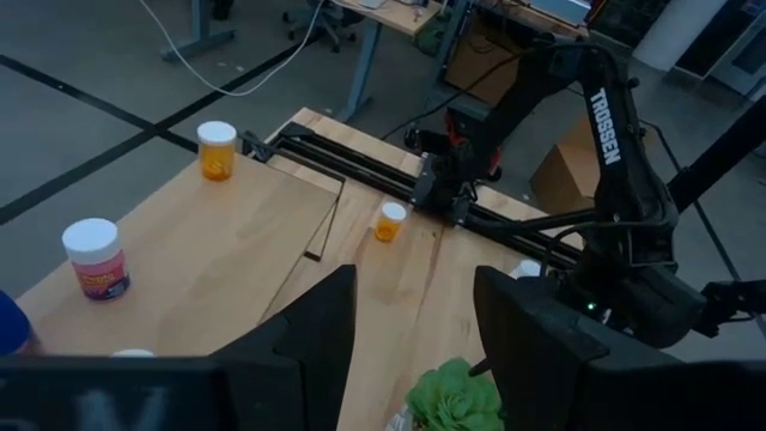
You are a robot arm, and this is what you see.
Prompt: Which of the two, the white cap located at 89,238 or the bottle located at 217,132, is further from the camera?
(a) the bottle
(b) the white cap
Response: (a) the bottle

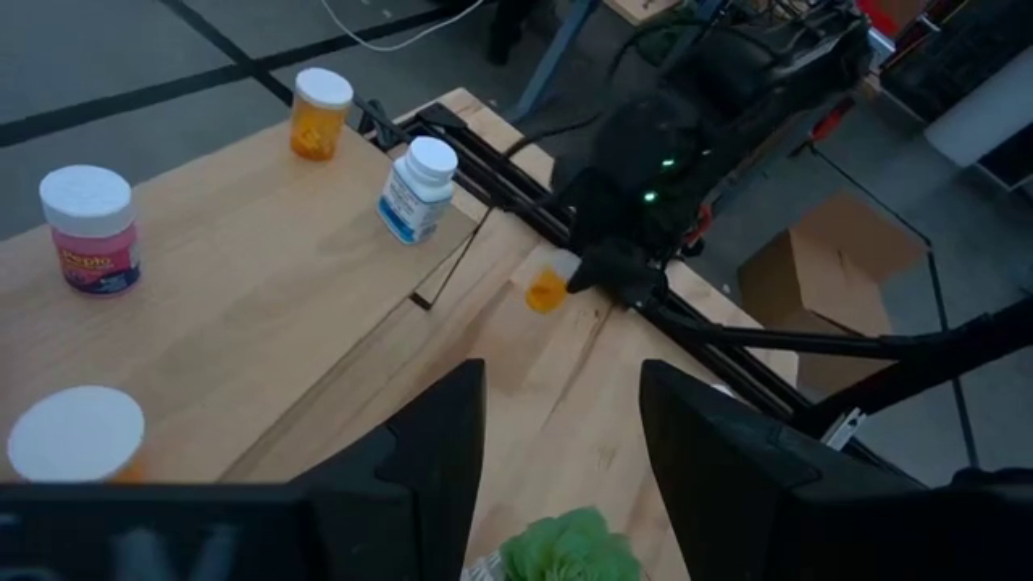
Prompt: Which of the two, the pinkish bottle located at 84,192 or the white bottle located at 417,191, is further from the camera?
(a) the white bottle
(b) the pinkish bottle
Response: (a) the white bottle

